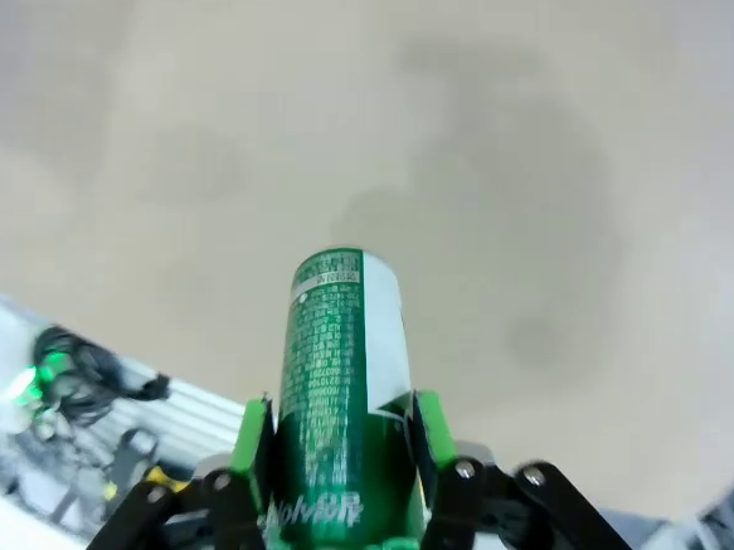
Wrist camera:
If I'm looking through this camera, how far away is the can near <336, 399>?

132 mm, roughly.

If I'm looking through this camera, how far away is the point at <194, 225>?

324 mm, roughly.

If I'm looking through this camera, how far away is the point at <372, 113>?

286 mm, roughly.

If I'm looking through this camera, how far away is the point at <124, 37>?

268 mm, roughly.

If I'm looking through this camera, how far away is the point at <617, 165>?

284 mm, roughly.

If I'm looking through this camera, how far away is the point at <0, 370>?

490 mm, roughly.

